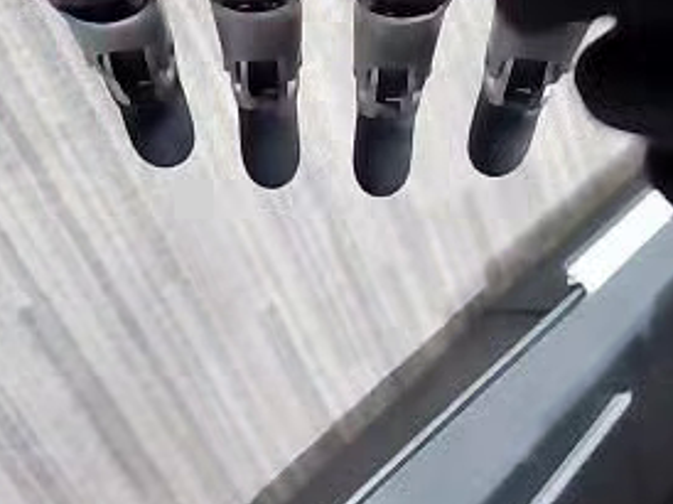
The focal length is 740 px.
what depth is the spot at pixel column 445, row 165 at Looks like 33.3in.
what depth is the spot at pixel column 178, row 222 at Looks like 25.3in.
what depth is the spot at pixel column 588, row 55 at Looks like 3.1in.
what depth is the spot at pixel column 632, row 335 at Looks like 31.6in.
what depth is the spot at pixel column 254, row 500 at Looks like 26.0in.
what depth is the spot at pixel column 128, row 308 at Looks like 23.9in.
